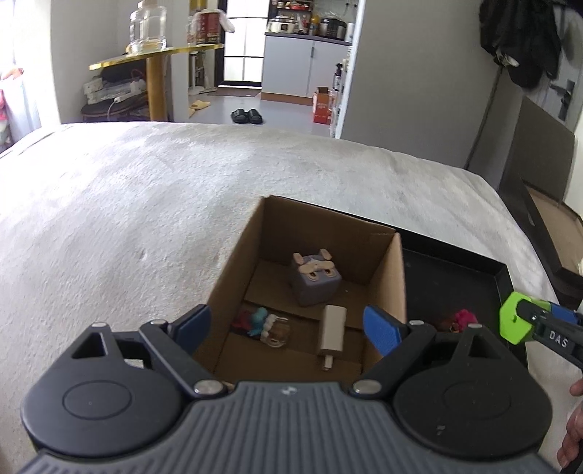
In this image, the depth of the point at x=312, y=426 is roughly 0.05 m.
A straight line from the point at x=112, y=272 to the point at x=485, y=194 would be 0.85 m long.
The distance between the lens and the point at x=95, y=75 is 1.13 m.
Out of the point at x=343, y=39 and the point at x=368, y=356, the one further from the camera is the point at x=343, y=39.
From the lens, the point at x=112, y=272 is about 0.31 m away.
